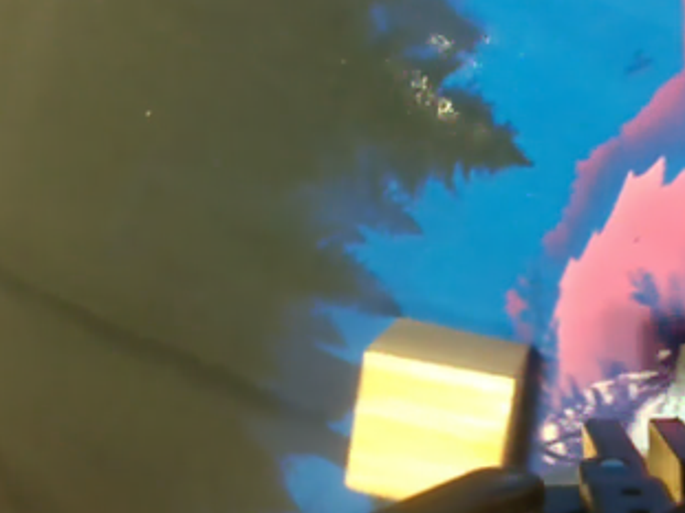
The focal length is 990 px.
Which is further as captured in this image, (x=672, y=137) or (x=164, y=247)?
(x=164, y=247)

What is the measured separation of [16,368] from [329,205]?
0.576 ft

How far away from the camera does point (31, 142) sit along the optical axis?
487 millimetres

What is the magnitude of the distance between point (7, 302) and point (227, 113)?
0.472 feet

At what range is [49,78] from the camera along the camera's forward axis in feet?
1.575

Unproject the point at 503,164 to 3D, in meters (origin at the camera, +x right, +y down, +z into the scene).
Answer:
(0.070, -0.040, 0.429)

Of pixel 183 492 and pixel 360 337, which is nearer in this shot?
pixel 360 337

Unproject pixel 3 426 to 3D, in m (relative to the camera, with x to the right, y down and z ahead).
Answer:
(-0.162, 0.081, 0.513)

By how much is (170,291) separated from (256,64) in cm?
11.3

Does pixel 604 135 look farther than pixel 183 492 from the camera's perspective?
No

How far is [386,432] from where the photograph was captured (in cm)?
39.9

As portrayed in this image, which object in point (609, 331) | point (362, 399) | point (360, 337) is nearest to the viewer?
point (362, 399)

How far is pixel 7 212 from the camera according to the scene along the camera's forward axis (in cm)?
49.6

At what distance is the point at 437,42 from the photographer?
0.429 m

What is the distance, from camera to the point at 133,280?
484mm

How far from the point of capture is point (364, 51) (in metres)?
0.438

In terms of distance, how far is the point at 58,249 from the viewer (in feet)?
1.613

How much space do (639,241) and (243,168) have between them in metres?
0.181

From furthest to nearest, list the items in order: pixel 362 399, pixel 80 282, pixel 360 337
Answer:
pixel 80 282
pixel 360 337
pixel 362 399

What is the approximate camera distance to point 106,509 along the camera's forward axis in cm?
50.4

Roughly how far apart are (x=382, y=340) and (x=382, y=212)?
0.063m

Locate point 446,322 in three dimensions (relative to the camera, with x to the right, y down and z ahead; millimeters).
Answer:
(46, 30, 445)

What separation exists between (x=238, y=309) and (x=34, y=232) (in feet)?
0.346
